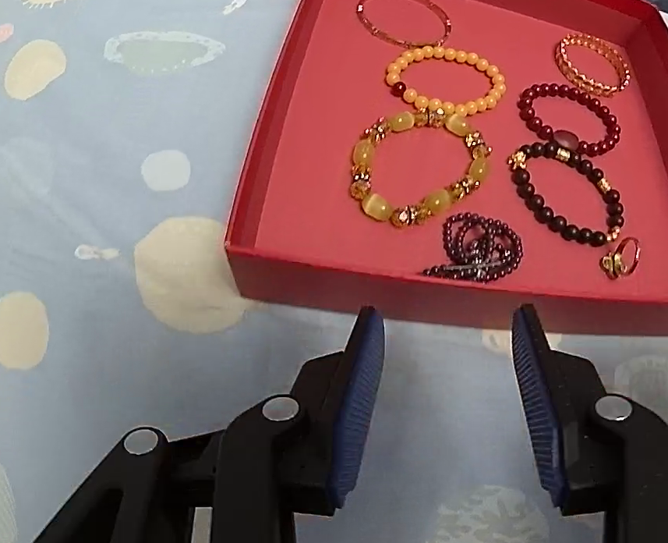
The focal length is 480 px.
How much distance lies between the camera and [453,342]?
0.639ft

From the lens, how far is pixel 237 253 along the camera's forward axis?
0.152 metres

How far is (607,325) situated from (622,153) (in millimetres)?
128

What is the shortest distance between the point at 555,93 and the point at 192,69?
0.216 m

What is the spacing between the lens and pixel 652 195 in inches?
9.28

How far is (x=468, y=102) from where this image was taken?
0.240m

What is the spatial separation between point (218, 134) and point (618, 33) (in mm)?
296

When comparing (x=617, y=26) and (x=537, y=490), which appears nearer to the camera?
(x=537, y=490)

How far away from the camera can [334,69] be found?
24.5 cm

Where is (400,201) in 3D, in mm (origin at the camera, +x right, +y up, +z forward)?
(30, 32, 217)

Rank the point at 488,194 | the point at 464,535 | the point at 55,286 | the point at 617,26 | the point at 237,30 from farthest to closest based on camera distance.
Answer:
the point at 617,26 > the point at 237,30 > the point at 488,194 > the point at 55,286 > the point at 464,535

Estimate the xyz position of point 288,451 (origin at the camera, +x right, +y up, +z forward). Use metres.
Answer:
(-0.009, -0.031, 0.079)

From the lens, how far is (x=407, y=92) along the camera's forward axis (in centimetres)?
23.8

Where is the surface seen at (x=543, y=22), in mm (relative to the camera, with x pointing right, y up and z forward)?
(147, 179, 288)

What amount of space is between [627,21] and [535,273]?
0.227 meters

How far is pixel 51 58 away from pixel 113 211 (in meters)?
0.119

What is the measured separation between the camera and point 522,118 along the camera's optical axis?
247 mm

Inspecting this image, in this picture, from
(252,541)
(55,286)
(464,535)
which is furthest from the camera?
(55,286)

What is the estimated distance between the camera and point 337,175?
0.720 ft

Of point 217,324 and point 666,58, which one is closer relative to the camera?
point 217,324

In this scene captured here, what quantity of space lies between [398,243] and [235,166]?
3.27 inches

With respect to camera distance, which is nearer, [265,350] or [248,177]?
[248,177]

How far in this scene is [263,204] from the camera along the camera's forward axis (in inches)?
8.10
